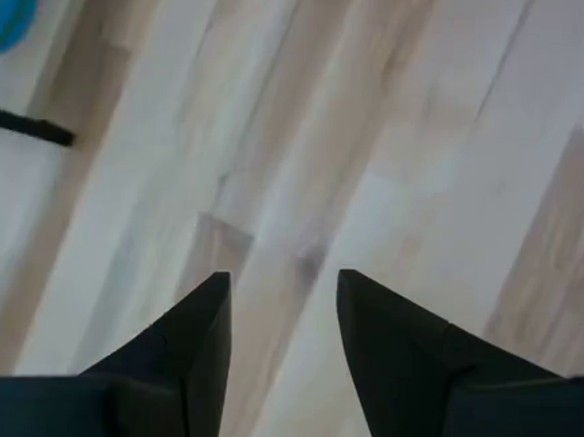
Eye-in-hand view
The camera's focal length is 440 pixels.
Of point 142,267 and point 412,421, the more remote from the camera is point 142,267.
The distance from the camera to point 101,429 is 3.5 centimetres.
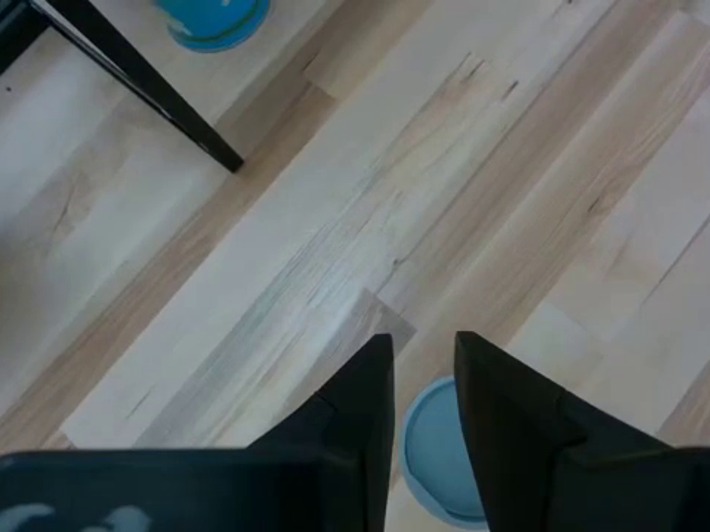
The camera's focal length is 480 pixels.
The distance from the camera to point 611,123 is 28.5 centimetres.
